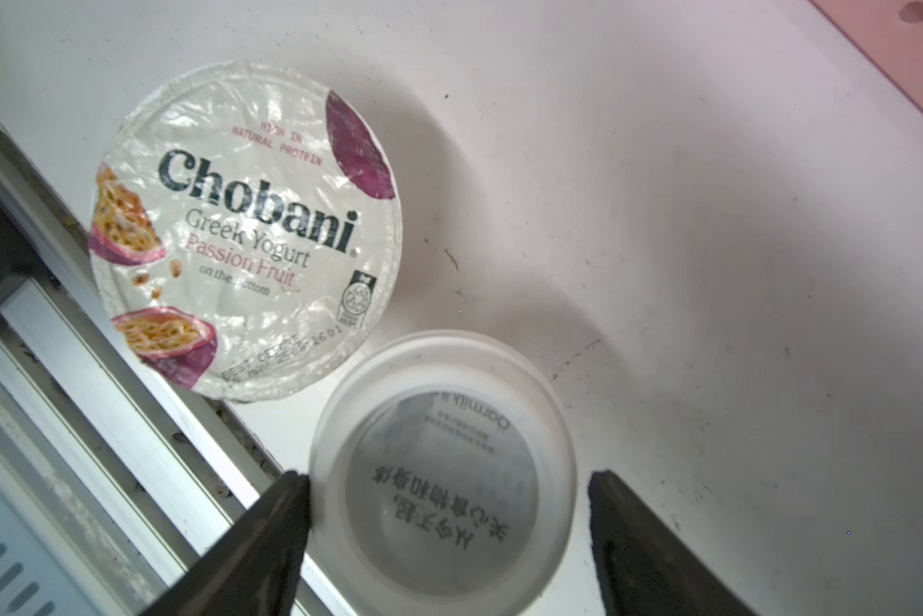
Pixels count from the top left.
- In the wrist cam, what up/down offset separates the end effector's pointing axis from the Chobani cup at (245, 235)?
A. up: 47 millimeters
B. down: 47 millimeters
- A
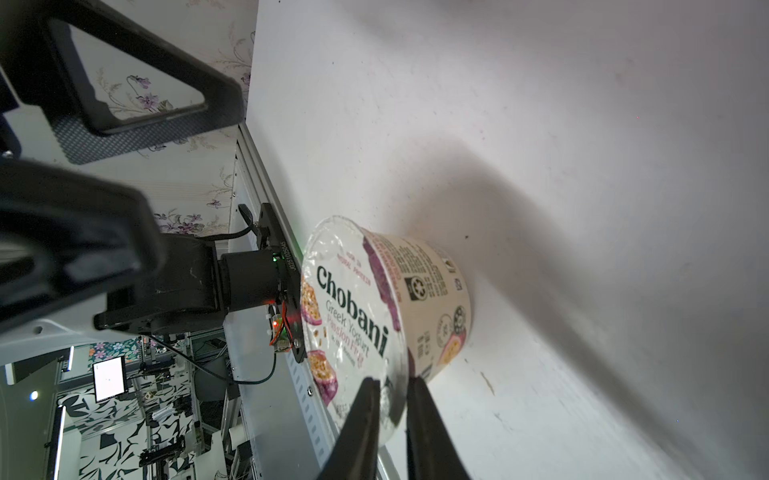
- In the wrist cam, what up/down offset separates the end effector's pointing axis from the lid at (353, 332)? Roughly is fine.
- Up: 6 millimeters
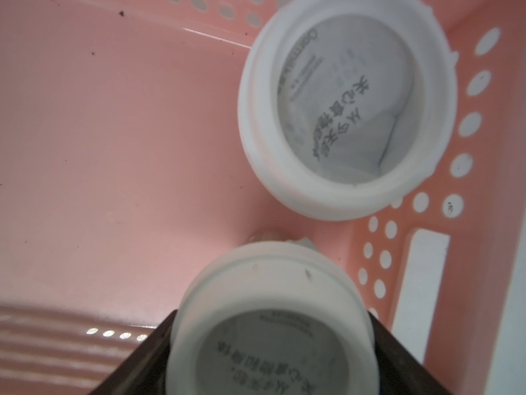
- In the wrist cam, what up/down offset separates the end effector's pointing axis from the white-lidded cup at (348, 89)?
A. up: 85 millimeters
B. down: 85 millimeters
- A
